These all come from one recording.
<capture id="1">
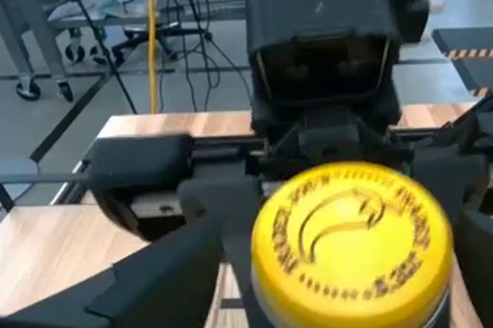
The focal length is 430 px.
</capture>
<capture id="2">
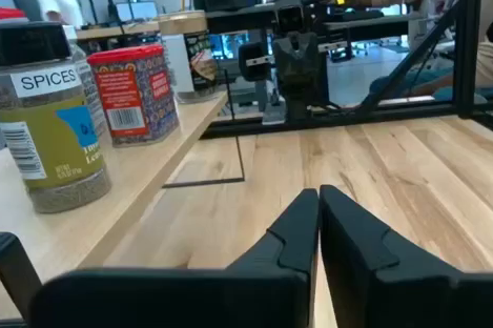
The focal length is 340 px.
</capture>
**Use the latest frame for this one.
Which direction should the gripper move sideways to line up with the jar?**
Left.

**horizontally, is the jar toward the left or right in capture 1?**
Right.

